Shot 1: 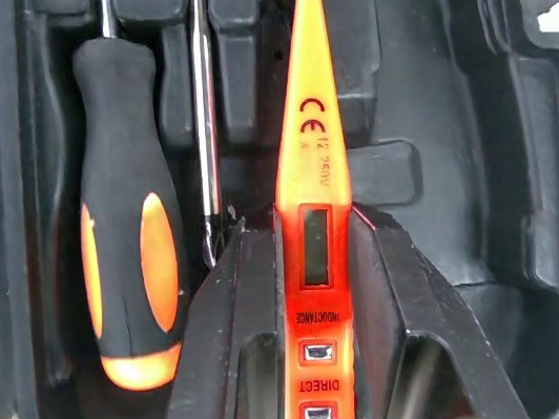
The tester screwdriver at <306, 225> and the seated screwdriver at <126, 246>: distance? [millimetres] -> 40
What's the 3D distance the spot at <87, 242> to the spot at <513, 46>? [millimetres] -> 116
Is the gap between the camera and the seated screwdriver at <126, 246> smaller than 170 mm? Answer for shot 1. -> yes
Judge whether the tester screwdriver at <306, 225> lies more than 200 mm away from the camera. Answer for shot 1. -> no
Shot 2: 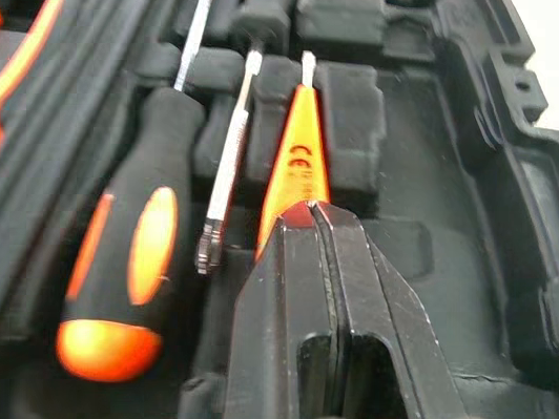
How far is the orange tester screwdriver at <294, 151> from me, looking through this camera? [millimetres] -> 117
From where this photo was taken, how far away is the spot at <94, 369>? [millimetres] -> 85
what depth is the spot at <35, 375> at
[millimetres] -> 87
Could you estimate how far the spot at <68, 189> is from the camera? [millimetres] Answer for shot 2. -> 105
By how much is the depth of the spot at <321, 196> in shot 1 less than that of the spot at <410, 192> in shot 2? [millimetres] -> 44
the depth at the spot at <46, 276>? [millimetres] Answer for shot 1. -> 93
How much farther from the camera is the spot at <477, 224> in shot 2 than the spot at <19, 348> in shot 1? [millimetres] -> 37
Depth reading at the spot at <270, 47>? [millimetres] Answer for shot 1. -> 107
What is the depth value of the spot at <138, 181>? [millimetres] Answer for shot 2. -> 106
